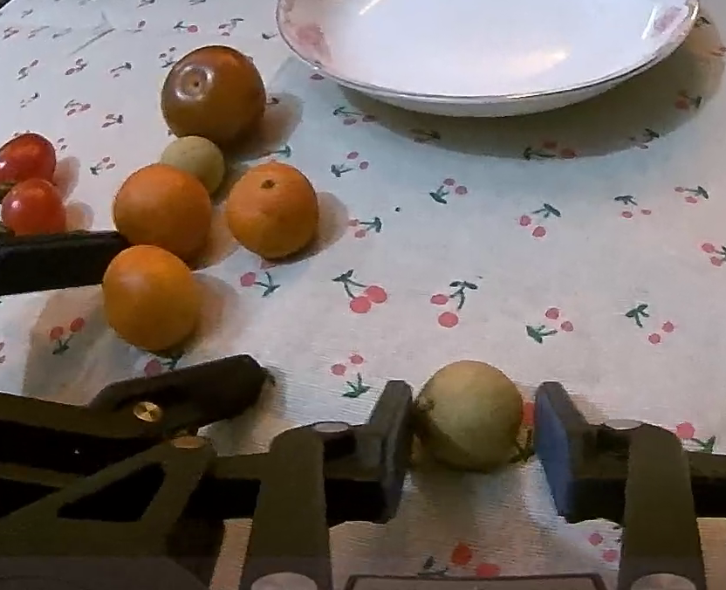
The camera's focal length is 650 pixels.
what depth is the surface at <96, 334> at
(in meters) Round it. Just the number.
0.22
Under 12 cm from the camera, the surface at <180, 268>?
No
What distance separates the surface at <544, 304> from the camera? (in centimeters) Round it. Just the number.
19
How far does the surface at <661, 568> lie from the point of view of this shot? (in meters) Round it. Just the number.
0.06
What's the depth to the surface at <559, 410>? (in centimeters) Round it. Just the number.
12
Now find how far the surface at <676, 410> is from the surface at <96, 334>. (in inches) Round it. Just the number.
7
